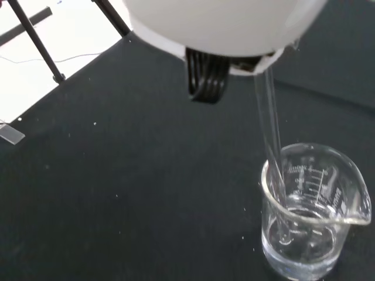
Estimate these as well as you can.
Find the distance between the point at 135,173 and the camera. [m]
0.395 meters
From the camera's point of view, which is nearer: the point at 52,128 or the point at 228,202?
the point at 228,202
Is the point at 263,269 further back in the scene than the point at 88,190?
no
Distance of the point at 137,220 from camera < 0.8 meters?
yes
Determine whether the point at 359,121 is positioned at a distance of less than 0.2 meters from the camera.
no
